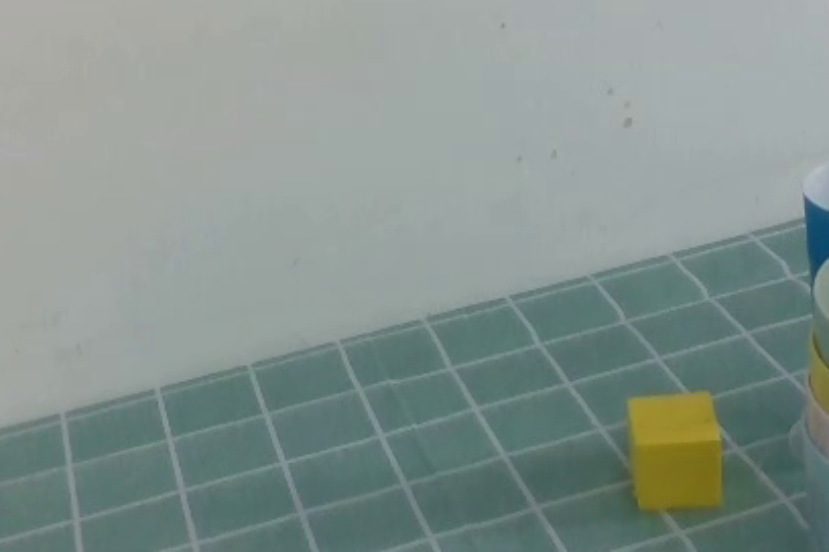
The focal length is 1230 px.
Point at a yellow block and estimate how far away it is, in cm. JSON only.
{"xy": [673, 429], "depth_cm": 52.3}
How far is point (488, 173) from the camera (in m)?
0.66
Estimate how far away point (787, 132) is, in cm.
70.4
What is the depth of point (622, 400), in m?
0.61
